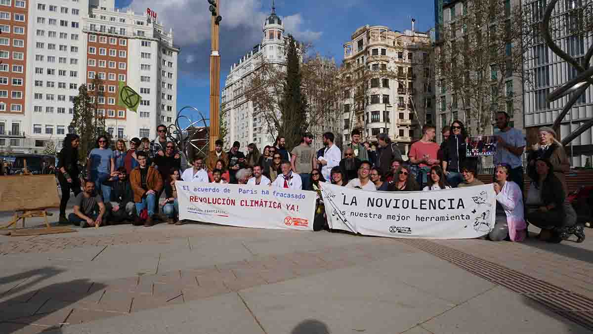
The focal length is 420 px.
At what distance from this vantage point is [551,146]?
24.9ft

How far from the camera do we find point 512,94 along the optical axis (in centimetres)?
3891

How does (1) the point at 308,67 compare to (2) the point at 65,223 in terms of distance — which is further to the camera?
(1) the point at 308,67

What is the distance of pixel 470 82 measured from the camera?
2669cm

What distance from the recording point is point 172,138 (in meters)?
22.4

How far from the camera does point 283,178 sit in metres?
9.30

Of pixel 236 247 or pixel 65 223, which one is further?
pixel 65 223

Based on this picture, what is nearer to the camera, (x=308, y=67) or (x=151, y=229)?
(x=151, y=229)

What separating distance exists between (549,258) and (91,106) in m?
77.6

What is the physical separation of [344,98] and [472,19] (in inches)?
585

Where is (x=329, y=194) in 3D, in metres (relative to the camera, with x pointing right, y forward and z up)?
(0.66, 8.45, -0.56)

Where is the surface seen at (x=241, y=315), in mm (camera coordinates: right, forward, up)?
(-423, 3238, -1153)

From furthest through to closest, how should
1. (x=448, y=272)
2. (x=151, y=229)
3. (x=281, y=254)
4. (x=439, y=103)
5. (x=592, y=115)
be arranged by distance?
(x=439, y=103)
(x=592, y=115)
(x=151, y=229)
(x=281, y=254)
(x=448, y=272)

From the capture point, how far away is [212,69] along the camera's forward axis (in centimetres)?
1223

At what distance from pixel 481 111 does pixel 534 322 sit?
2655cm

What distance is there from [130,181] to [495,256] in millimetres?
7468

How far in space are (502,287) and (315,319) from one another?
2114mm

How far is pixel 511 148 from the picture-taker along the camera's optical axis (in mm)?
7887

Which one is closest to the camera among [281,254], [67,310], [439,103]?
[67,310]

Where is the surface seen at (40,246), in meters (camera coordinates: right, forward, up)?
(-3.88, 6.34, -1.20)

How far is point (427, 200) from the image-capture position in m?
7.59

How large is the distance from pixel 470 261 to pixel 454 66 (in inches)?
947

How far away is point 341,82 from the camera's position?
37.3 meters
